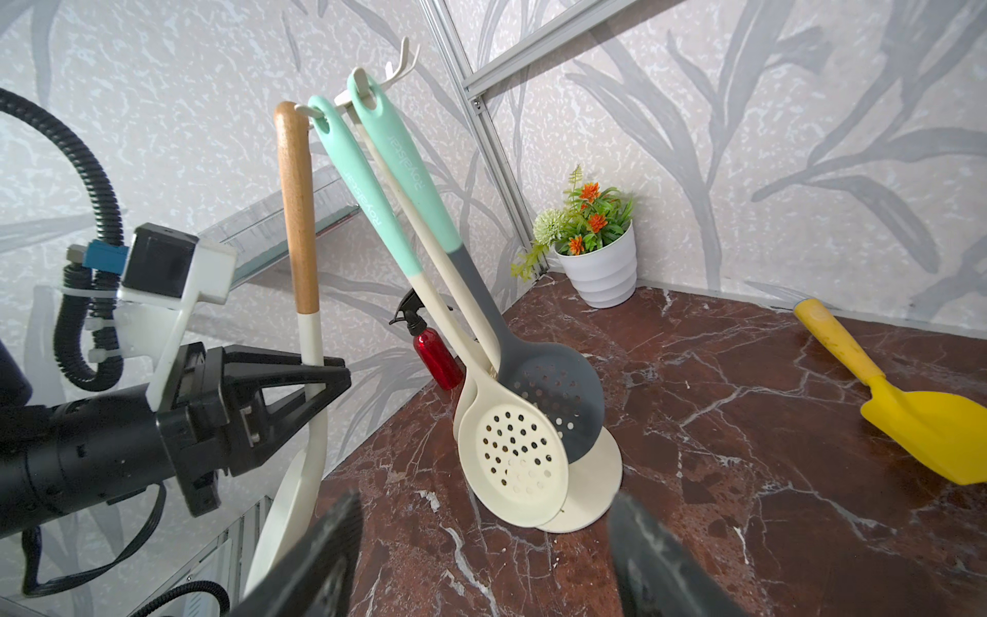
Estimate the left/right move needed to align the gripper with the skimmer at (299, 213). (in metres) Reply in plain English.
The sideways correction needed to align the end effector with the skimmer at (299, 213) is 0.118 m left.
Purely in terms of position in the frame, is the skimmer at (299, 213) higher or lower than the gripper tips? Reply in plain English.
The skimmer at (299, 213) is higher in the frame.
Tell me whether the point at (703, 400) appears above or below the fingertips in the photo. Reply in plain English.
In the photo, the point at (703, 400) is above the fingertips.
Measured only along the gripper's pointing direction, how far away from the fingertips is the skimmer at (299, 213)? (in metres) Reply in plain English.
To be level with the skimmer at (299, 213), the gripper must still advance 0.160 m.
